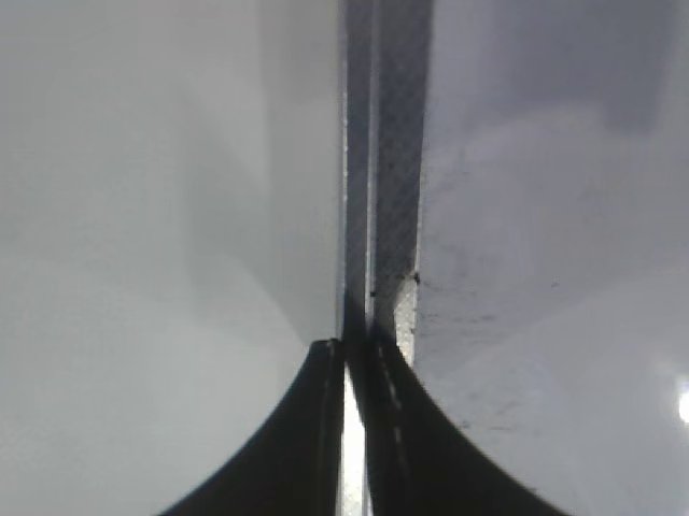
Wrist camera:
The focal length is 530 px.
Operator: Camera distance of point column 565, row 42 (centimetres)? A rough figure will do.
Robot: 10 cm
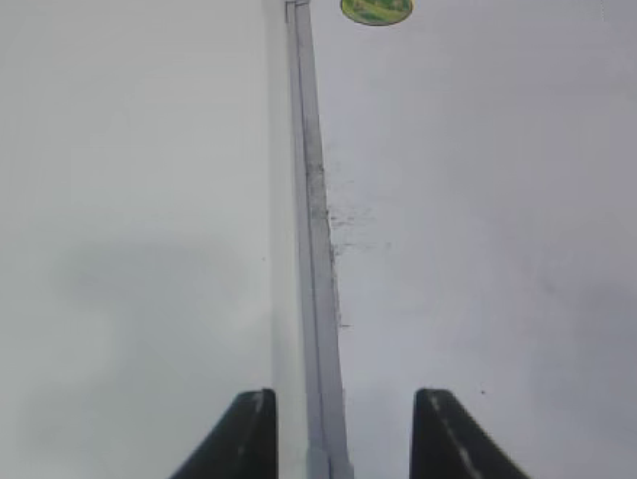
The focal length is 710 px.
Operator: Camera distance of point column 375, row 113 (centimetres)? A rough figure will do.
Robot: 47 cm
